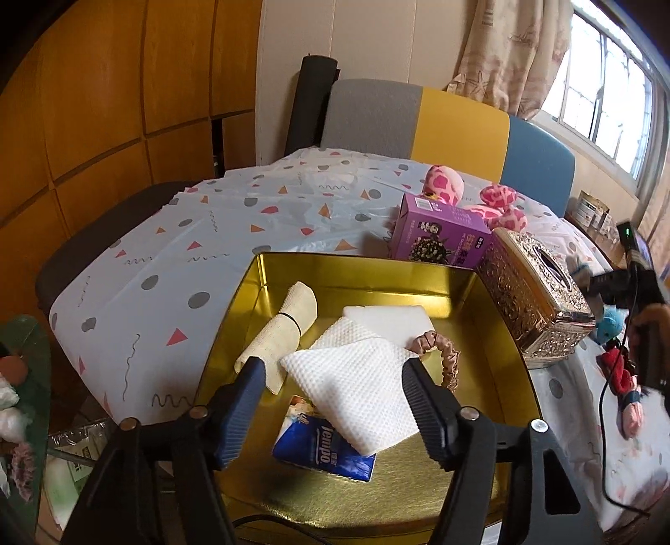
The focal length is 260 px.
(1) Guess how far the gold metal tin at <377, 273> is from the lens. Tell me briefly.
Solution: The gold metal tin at <377, 273> has a depth from the camera of 308 mm.
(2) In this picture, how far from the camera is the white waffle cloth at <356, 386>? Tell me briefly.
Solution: Looking through the camera, the white waffle cloth at <356, 386> is about 195 mm away.
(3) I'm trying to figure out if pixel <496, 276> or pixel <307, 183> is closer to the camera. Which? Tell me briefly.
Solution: Comparing how far pixel <496, 276> and pixel <307, 183> are from the camera, the nearer is pixel <496, 276>.
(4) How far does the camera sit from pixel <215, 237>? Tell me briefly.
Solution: The depth of pixel <215, 237> is 407 mm.
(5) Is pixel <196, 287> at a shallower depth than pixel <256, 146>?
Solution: yes
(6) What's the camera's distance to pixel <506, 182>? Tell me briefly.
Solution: Pixel <506, 182> has a depth from the camera of 794 mm.
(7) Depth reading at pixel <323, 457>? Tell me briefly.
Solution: From the lens, pixel <323, 457> is about 155 mm away.
